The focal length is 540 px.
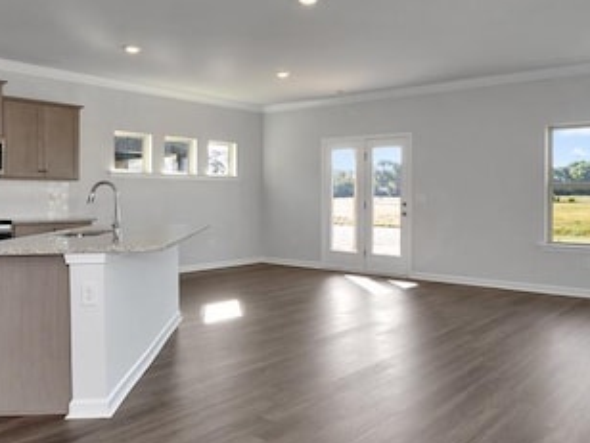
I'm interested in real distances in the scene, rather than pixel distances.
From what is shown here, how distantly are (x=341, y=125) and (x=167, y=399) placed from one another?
5984mm

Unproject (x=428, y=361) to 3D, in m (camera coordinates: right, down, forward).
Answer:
(0.97, 1.01, 3.87)

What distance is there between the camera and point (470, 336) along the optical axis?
4.52 m

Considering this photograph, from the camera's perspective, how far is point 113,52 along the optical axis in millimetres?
6003

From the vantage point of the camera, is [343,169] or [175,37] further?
[343,169]

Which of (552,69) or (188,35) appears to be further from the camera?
(552,69)

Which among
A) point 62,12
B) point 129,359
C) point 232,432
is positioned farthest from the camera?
point 62,12

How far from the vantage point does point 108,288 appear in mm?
3091

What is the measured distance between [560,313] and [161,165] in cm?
565

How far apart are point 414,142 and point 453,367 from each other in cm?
451

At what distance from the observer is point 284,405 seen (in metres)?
3.13

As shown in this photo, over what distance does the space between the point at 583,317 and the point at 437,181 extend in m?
2.85

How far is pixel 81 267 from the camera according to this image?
303 cm

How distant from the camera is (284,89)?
25.5 feet

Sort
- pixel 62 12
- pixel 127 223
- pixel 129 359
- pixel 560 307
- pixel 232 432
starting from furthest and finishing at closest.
1. pixel 127 223
2. pixel 560 307
3. pixel 62 12
4. pixel 129 359
5. pixel 232 432

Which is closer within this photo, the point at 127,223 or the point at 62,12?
the point at 62,12

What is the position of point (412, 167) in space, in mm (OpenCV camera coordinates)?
(1707, -771, 7667)

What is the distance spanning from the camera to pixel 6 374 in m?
3.16

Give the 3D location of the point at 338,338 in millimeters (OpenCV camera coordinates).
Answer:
(375, 974, 4545)

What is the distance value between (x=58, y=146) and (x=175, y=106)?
6.54ft

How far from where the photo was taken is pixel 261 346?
14.3 feet

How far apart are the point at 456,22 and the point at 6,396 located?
4.32 metres

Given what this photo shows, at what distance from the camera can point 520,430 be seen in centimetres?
271
